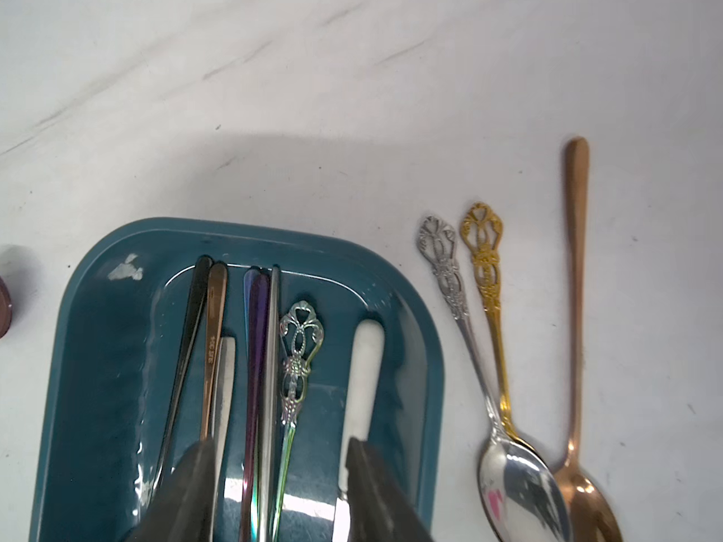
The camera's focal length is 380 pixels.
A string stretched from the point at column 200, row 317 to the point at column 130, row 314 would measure 0.038 meters.
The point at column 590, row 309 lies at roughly 0.221 meters from the camera.
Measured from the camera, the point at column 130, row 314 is 0.186 meters away.
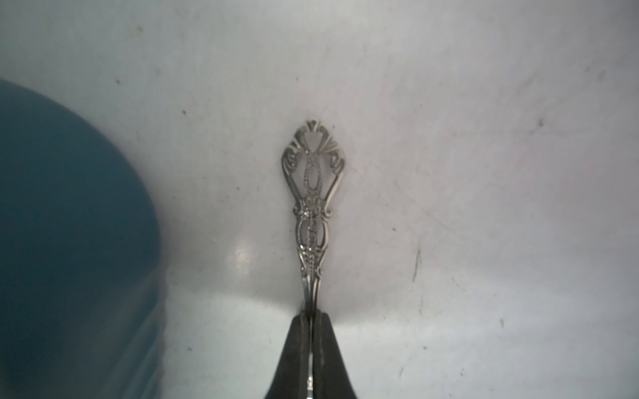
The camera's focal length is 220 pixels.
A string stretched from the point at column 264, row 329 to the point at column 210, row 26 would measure 0.105 meters.
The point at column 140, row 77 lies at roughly 0.065 meters from the camera.
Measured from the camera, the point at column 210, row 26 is 0.061 meters away.
